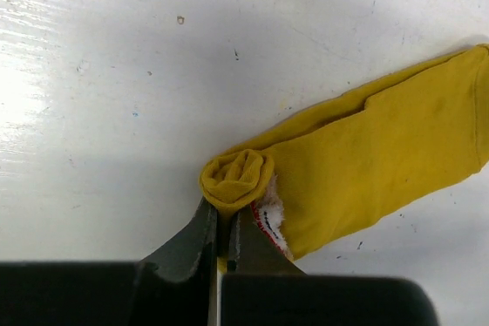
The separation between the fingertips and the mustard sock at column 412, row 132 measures 11.0 cm.
